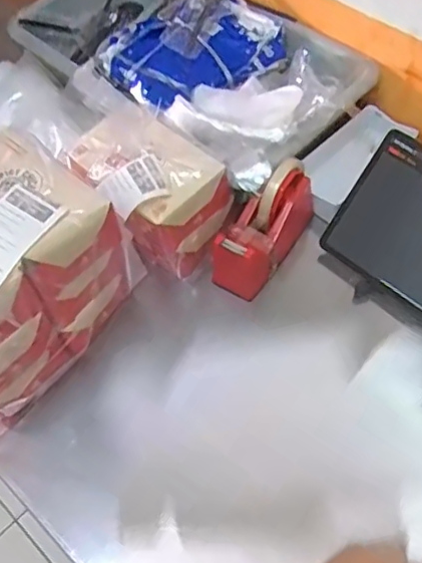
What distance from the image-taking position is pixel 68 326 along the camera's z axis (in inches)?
25.94

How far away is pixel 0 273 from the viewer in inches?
21.24

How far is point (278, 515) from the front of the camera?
400 mm

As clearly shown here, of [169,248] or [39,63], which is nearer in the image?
[169,248]

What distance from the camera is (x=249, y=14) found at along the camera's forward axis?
2.849 feet

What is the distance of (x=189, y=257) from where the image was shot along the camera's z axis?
75.3 centimetres

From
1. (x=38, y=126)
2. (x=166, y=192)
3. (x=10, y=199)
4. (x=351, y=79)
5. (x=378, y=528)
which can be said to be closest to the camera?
(x=378, y=528)

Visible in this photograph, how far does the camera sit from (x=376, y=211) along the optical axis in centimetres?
71.7

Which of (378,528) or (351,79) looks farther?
(351,79)

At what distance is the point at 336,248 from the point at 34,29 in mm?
566

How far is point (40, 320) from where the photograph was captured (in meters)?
0.61

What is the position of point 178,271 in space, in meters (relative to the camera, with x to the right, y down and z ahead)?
(-0.040, -0.012, 0.753)

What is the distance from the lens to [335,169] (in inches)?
33.24

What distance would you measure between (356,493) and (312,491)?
0.03 m

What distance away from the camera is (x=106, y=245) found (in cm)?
63.8

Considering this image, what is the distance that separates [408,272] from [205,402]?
16.23 inches

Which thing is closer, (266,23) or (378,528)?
(378,528)

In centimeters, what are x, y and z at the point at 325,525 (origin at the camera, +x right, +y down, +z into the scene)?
(7.9, 16.8, 39.9)

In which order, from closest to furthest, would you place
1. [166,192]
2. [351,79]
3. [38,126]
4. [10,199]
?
[10,199] < [166,192] < [351,79] < [38,126]

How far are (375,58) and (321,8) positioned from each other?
4.20 inches

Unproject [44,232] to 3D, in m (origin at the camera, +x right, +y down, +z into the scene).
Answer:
(-0.155, -0.045, 0.563)

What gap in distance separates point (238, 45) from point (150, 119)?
21.4cm

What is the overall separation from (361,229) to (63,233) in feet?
1.17
